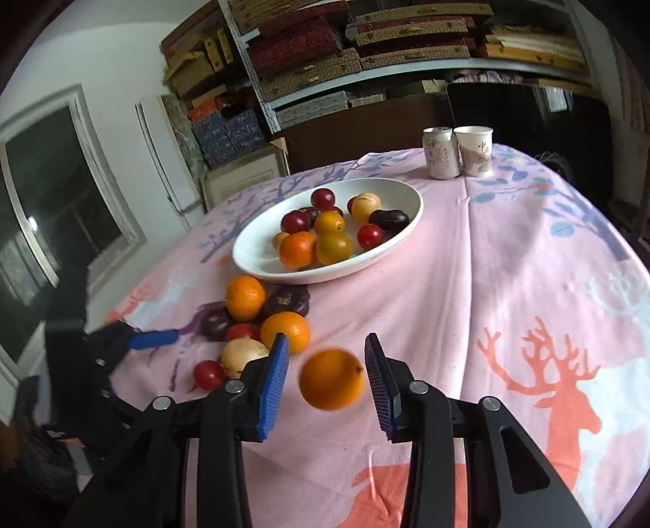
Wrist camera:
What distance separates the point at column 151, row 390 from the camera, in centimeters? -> About 20.7 centimeters.
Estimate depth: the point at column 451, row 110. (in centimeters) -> About 79.7 centimeters.
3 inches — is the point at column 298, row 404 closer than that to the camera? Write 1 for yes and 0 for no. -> 0
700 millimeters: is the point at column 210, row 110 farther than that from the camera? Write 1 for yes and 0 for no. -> 1
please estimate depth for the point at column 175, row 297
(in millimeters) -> About 356 millimeters.
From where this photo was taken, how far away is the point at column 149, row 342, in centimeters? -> About 20.3 centimeters.
